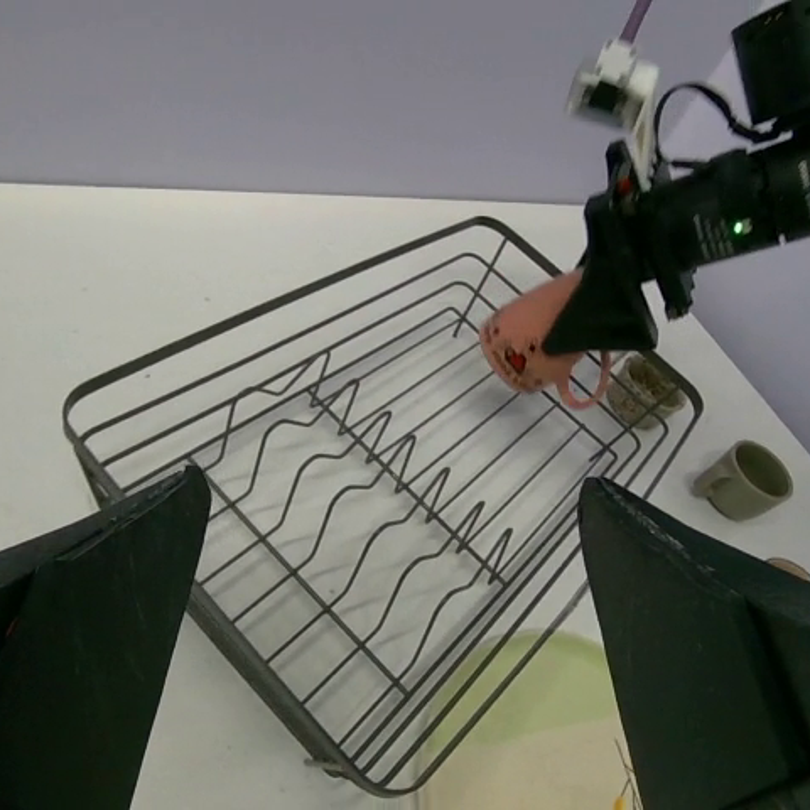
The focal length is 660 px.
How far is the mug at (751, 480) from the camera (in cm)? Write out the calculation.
Real span ≈ 7.7 cm
Opposite edges: (717, 509), (777, 458)
Apparent span = √((777 - 717)² + (509 - 458)²) = 79 px
Distance = focal length × real span / apparent span = 660 × 7.7 / 79 = 64.3 cm
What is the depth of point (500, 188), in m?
0.827
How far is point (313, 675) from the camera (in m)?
0.392
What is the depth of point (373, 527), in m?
0.471
